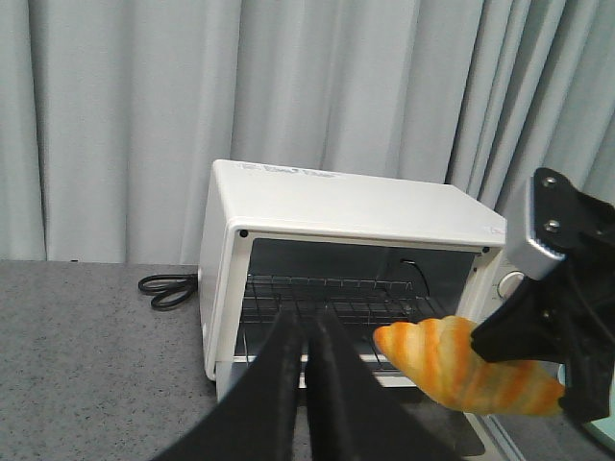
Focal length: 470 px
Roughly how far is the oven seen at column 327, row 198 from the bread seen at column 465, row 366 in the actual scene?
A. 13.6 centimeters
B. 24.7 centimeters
B. 24.7 centimeters
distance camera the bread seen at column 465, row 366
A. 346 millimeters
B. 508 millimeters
A. 346 millimeters
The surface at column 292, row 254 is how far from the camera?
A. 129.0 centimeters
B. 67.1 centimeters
B. 67.1 centimeters
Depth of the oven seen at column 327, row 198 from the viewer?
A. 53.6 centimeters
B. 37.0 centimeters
A. 53.6 centimeters
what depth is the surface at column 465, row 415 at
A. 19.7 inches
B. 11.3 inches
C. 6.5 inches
A. 19.7 inches
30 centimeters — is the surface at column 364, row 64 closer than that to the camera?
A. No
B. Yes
A. No
